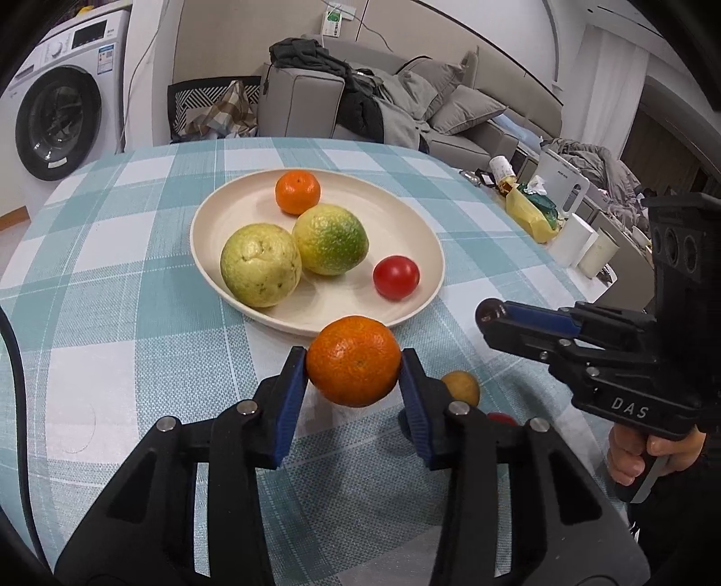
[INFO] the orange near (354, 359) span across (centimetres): 3.9
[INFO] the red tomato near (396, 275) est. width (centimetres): 3.2
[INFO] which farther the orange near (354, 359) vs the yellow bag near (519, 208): yellow bag
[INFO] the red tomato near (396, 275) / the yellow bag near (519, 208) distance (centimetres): 57.4
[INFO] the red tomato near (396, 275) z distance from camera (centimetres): 18.4
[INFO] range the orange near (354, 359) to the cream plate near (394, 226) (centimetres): 18.3
